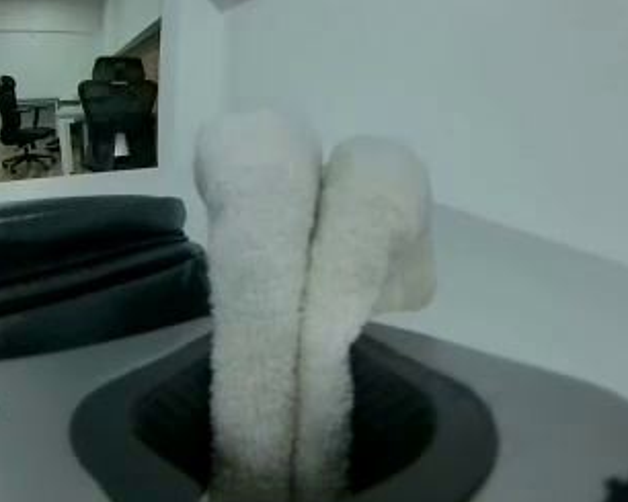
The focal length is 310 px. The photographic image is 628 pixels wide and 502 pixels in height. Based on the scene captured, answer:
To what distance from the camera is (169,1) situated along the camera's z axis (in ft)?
3.670

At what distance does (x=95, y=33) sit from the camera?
141.07 inches

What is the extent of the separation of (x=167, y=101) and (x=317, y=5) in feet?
3.178

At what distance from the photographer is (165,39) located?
1229 mm

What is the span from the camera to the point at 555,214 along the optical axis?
48.2 centimetres

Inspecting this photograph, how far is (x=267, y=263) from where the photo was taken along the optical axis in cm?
8.0

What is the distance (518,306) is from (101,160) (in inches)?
88.92

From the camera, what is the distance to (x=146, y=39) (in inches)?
81.40

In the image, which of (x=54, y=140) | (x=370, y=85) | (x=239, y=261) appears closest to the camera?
(x=239, y=261)

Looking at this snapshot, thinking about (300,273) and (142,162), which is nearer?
(300,273)

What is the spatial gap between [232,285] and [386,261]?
0.145ft

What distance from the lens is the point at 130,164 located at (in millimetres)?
1917

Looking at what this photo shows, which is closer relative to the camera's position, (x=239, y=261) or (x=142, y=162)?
(x=239, y=261)

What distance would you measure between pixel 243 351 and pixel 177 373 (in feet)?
0.056

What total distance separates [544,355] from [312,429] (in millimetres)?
286

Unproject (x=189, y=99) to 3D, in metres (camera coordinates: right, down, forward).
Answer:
(-0.575, -0.676, 1.236)

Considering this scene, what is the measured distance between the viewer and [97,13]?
3.414 m

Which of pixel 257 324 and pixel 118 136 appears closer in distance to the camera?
pixel 257 324

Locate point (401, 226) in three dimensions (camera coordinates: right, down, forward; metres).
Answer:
(0.027, -0.007, 0.095)

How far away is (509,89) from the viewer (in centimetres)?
46.2

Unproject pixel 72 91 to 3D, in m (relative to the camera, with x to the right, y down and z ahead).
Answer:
(-4.055, -2.436, 3.834)

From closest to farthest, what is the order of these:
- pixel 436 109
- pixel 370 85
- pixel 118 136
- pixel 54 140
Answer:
pixel 436 109, pixel 370 85, pixel 118 136, pixel 54 140
